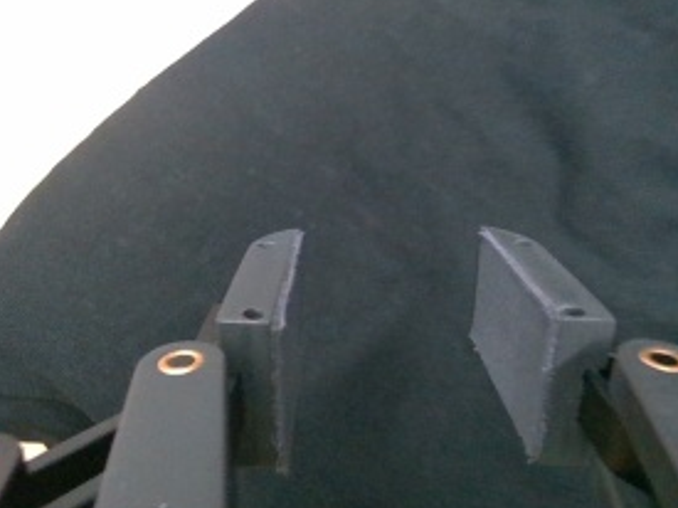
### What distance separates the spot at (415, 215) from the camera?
Its depth is about 6.8 in.

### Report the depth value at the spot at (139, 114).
7.7 in.

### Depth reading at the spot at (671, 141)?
Somewhere near 6.7 in.

